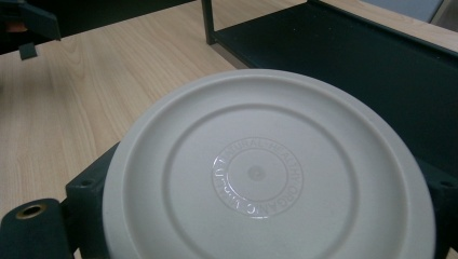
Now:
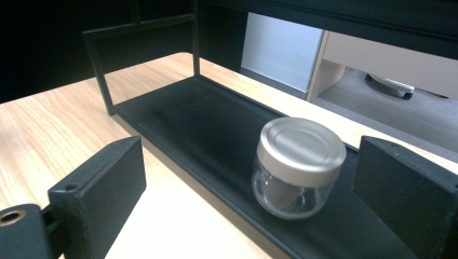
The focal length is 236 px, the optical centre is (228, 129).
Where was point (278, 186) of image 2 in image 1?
out of view
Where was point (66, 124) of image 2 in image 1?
[162, 51]
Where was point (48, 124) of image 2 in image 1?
[144, 50]
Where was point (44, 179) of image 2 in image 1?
[145, 108]
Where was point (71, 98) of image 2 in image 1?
[165, 25]
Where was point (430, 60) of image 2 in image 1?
out of view
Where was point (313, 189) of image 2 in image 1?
out of view
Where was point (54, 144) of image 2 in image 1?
[152, 71]
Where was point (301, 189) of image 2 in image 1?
out of view
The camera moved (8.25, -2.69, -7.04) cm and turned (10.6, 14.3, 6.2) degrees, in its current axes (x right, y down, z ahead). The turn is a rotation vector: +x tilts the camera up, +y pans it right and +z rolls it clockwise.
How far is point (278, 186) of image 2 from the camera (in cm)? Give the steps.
Match in image 1: out of view, so can't triangulate
Estimated depth ≈ 21.2 cm
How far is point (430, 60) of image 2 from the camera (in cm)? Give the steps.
Match in image 1: out of view, so can't triangulate
Estimated depth ≈ 110.9 cm
